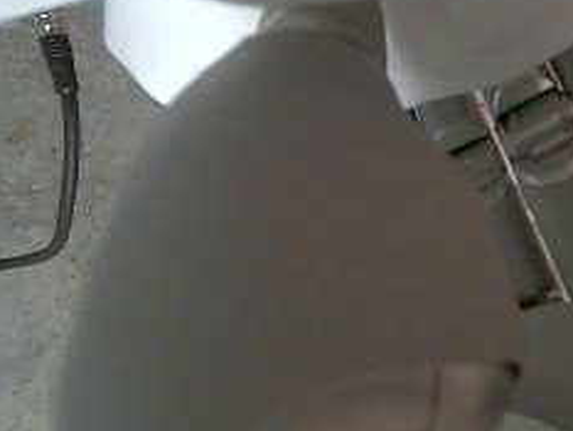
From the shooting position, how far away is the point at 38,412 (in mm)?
921

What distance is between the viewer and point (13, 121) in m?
0.916

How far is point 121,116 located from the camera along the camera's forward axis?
0.957 metres

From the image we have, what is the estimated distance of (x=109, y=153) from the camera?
0.950 metres

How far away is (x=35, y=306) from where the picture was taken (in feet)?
3.022

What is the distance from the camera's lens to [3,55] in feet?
3.008

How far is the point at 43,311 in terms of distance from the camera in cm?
92.4
